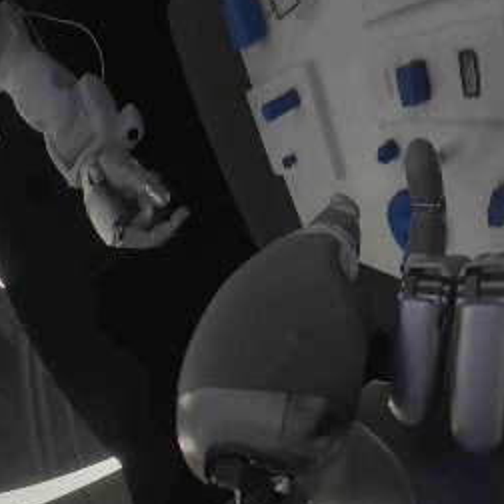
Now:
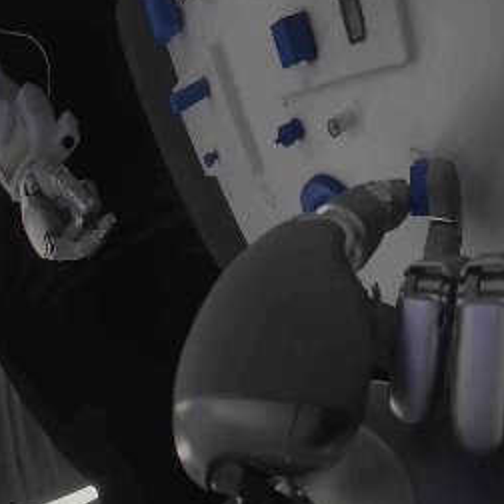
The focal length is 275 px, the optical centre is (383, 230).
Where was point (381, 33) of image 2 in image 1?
[492, 94]
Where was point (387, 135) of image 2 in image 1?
[482, 169]
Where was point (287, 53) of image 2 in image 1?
[409, 94]
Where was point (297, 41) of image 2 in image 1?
[417, 85]
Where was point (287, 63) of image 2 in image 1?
[407, 102]
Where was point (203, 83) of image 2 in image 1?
[292, 94]
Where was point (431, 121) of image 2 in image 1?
out of view
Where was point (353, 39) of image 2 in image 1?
[467, 93]
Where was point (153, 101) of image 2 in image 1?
[211, 98]
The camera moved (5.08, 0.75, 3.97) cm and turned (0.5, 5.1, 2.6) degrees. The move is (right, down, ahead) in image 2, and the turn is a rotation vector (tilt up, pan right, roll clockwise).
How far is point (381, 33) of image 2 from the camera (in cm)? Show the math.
In image 1: (492, 94)
Lens distortion: too large to triangulate
Depth by eye ≈ 11.6 cm
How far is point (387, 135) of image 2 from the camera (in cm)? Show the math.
In image 1: (482, 169)
Lens distortion: too large to triangulate
Depth by eye ≈ 15.6 cm
